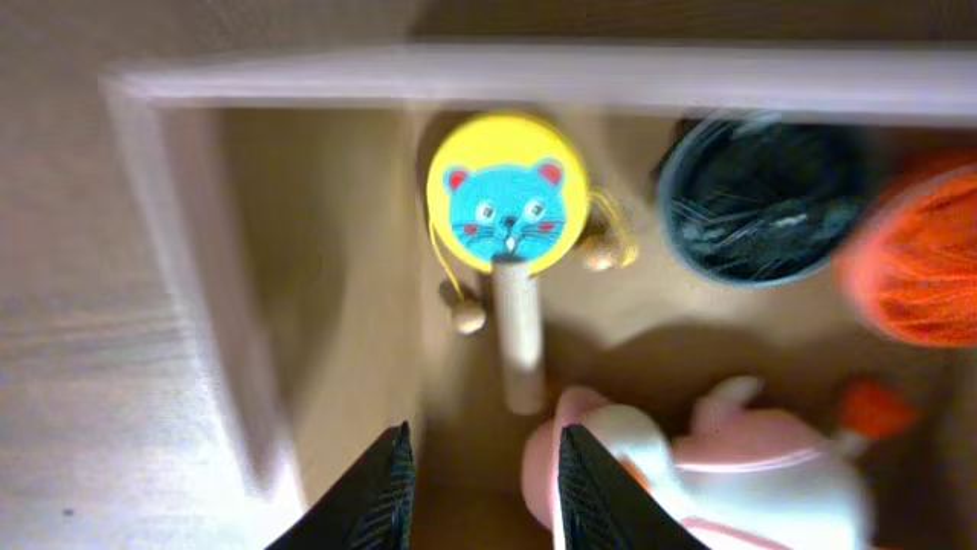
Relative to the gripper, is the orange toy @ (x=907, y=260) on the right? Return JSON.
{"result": true}

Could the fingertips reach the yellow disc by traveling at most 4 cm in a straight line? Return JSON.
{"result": false}

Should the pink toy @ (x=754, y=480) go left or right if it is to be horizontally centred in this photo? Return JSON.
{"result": "left"}

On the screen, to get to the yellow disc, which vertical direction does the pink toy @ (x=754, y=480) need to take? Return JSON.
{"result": "up"}

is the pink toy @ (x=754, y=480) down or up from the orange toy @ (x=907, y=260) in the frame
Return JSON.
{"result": "down"}

